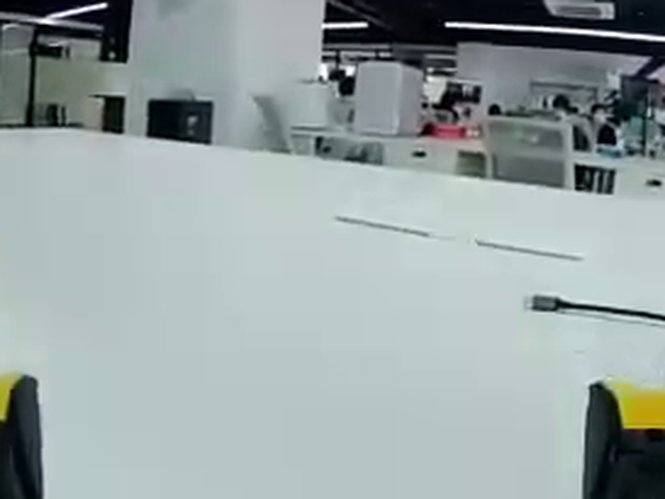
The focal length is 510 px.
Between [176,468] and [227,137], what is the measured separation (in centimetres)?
317.0

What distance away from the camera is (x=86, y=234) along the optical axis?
1.518 feet

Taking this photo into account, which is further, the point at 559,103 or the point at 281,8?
the point at 559,103

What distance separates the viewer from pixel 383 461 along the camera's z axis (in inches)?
7.63

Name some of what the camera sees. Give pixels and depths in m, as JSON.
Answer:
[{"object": "table", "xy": [308, 327], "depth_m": 0.318}]

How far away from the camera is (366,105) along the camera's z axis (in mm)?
2725

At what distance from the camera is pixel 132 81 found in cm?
343.5

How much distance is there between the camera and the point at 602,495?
8.2 centimetres

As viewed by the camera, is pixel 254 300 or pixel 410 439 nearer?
pixel 410 439

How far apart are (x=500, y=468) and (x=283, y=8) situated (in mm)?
3611

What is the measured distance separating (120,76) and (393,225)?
3.623 m

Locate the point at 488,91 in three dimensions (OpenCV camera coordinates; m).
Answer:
(1.749, -1.709, 5.321)

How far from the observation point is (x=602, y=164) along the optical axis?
219.6 centimetres

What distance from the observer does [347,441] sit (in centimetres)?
20.5

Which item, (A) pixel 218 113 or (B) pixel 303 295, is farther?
(A) pixel 218 113

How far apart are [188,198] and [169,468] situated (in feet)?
1.824

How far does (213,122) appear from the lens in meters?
3.197

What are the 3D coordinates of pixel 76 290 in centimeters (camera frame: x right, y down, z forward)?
(-17.7, 3.4, 32.8)
